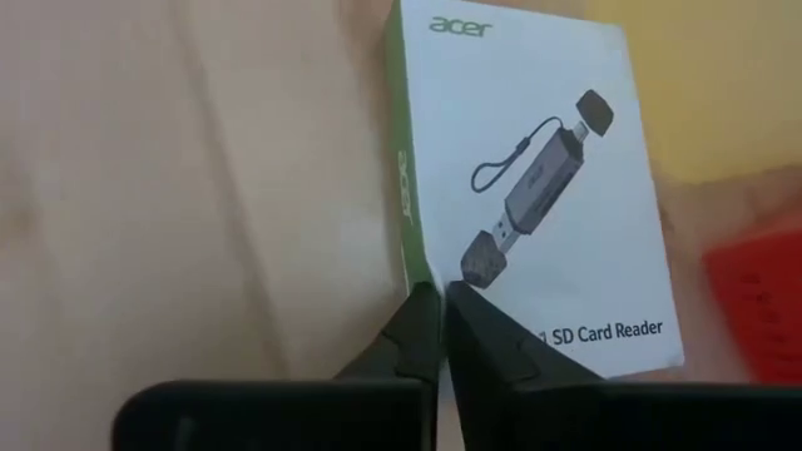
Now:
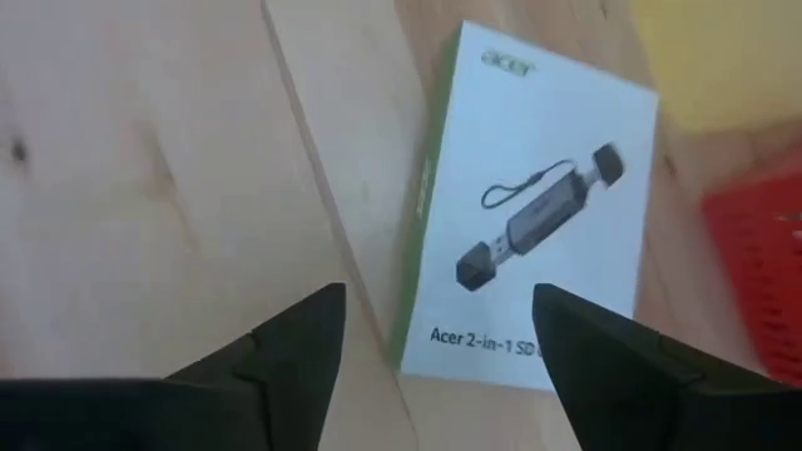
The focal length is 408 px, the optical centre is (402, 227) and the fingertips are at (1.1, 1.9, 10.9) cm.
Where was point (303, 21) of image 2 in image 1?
out of view
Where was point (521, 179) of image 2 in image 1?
[509, 151]
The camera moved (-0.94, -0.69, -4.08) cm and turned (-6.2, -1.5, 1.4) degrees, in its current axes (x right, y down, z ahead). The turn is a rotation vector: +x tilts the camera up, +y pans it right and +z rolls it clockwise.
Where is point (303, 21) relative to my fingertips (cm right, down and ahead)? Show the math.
Match in image 1: out of view, so can't triangulate
Depth ~ 13.6 cm
Right of the camera = (x - centre x) * depth / focal length = (303 - 402) * 13.6 / 408 = -3.3 cm
Down from the camera = (y - centre y) * depth / focal length = (21 - 227) * 13.6 / 408 = -6.9 cm
From the fingertips = (right, down, depth) - fingertips = (-3.3, -6.9, 13.6) - (1.1, 1.9, 10.9) = (-4.4, -8.8, 2.7) cm
If I closed now, would that point be between the fingertips? no
